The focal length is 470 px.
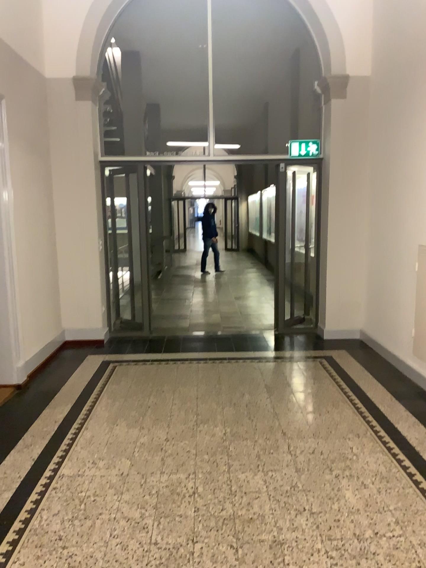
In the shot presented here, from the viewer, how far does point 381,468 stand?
9.22ft

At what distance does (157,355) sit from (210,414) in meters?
1.50

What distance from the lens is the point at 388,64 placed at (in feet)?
15.6

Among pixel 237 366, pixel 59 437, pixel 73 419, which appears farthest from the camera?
pixel 237 366

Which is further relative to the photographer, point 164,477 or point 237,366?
point 237,366

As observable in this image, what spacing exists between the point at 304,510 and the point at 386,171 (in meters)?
3.58

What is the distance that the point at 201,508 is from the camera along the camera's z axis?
2438 millimetres

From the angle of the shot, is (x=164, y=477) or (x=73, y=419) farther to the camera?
(x=73, y=419)

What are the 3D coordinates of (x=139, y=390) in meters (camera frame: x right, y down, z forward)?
(-0.62, 0.97, 4.05)

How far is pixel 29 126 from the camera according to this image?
4.58 m

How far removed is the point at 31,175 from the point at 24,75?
91 centimetres

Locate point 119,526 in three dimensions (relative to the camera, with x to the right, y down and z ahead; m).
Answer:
(-0.45, 1.21, 2.31)

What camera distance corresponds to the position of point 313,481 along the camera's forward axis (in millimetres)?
2670

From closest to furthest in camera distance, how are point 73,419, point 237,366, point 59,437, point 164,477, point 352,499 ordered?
point 352,499 → point 164,477 → point 59,437 → point 73,419 → point 237,366

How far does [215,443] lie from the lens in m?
3.11

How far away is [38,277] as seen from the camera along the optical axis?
4727 millimetres

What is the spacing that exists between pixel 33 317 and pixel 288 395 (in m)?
2.49

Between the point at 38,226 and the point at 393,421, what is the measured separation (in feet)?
12.2

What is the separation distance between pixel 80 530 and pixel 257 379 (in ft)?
7.49

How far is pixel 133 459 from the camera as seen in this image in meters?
2.93

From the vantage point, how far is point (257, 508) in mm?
2436

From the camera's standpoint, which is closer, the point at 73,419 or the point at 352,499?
the point at 352,499

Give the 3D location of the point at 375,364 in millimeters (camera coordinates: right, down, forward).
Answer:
(1602, 847, 4648)
